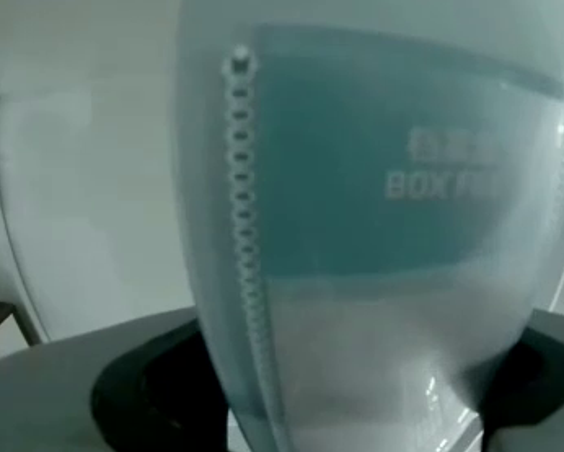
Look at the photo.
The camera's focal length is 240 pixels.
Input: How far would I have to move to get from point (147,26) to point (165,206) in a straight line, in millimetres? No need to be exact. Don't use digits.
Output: Two hundred forty millimetres.
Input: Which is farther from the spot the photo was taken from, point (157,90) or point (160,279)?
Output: Point (160,279).
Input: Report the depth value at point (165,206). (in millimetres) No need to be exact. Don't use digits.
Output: Three hundred forty-seven millimetres.
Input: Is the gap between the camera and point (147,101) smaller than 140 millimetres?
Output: No.
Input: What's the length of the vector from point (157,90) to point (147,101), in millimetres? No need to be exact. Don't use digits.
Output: Twenty millimetres.
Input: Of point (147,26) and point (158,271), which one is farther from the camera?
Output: Point (158,271).
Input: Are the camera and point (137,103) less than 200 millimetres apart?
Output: No.
